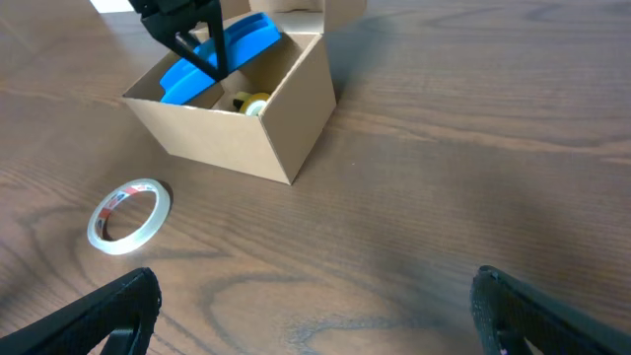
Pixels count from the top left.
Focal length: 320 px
> Which direction and how far sideways to align the fingertips with the tape roll at x=119, y=247?
left: 210 mm
> Suppose you drive the end effector forward by 300 mm. Would you still come up short of the box at x=259, y=146?
nope
> Measure the sideways offset of the box at x=259, y=146 from the jaws.
left: 53 mm
> What's the camera's distance to the tape roll at x=119, y=247?
343 mm
